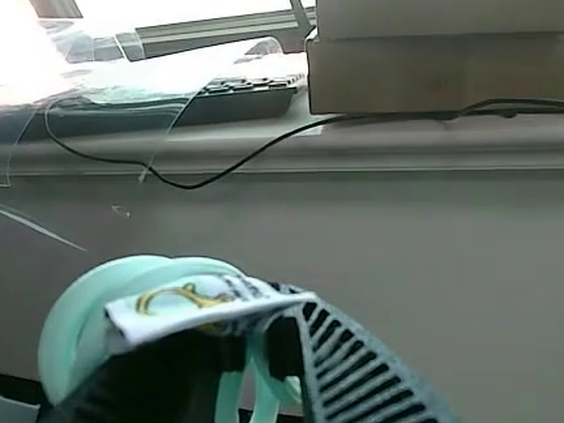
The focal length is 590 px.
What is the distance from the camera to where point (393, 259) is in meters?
0.41

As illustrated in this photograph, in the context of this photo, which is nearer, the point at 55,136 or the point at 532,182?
the point at 532,182

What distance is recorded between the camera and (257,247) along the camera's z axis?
0.44 meters

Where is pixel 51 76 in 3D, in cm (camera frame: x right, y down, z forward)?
(-21.0, -12.3, 54.4)

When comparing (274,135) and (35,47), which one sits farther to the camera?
(35,47)

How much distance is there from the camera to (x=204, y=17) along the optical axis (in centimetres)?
81.6

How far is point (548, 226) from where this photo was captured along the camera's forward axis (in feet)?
1.17

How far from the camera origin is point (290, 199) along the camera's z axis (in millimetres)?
415

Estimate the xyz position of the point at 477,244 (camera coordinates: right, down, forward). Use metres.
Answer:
(0.127, 0.022, 0.379)

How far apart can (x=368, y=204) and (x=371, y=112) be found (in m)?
0.06

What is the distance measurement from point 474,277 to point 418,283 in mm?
38

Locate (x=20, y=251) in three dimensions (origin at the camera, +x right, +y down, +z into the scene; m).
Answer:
(-0.235, 0.036, 0.540)

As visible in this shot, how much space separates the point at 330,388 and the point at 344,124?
0.987 ft

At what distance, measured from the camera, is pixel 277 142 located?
387mm

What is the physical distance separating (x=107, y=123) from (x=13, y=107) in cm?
8.8

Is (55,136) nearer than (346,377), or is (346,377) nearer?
(346,377)

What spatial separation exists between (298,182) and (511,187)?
0.14 metres

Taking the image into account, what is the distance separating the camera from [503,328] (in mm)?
396

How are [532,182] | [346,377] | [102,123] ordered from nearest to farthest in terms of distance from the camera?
1. [346,377]
2. [532,182]
3. [102,123]

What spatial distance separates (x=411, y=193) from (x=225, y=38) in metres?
0.50

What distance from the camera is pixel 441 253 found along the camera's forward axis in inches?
15.36

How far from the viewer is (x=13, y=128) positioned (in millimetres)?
467

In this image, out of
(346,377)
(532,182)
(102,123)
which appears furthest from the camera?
(102,123)
